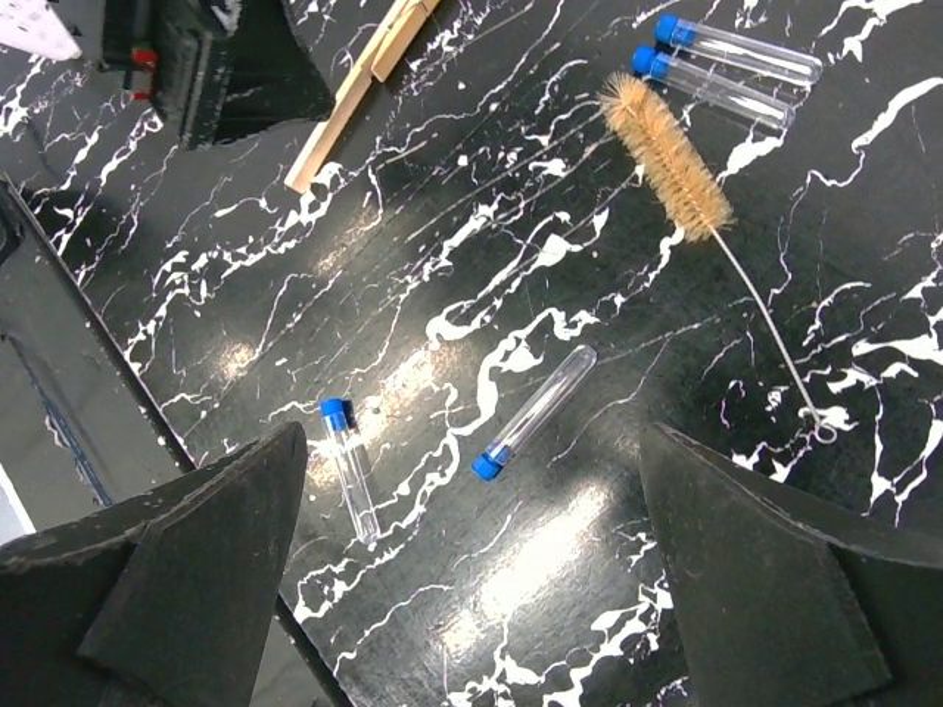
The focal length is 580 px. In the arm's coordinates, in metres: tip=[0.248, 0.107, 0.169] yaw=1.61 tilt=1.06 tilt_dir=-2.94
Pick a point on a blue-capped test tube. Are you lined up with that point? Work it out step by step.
Blue-capped test tube: at (570, 371)
Spot straight below the gripper: (562, 446)
Gap right in the picture ≈ 0.006 m
Gap up in the picture ≈ 0.038 m
Picture right, in the arm's axes = (cos(yaw), sin(yaw)) = (cos(1.61), sin(1.61)) = (-0.039, 0.999)
Picture up, in the arm's axes = (-sin(yaw), cos(yaw)) = (-0.999, -0.039)
Move = gap right * picture right + gap up * picture up = 0.006 * (-0.039, 0.999) + 0.038 * (-0.999, -0.039) = (-0.038, 0.005) m
Goal = tip + move = (0.248, 0.107) + (-0.038, 0.005) = (0.210, 0.112) m
Length of the move = sqrt((-0.038)^2 + 0.005^2) = 0.038 m
Lined up (within 0.02 m)? 0.038 >= 0.02, so no
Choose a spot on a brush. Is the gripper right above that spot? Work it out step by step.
Brush: at (637, 114)
Spot straight below the gripper: (562, 446)
Gap right in the picture ≈ 0.049 m
Gap up in the picture ≈ 0.165 m
Picture right, in the arm's axes = (cos(yaw), sin(yaw)) = (cos(1.61), sin(1.61)) = (-0.039, 0.999)
Picture up, in the arm's axes = (-sin(yaw), cos(yaw)) = (-0.999, -0.039)
Move = gap right * picture right + gap up * picture up = 0.049 * (-0.039, 0.999) + 0.165 * (-0.999, -0.039) = (-0.167, 0.043) m
Goal = tip + move = (0.248, 0.107) + (-0.167, 0.043) = (0.081, 0.150) m
Length of the move = sqrt((-0.167)^2 + 0.043^2) = 0.172 m
Lined up (within 0.02 m)? 0.172 >= 0.02, so no
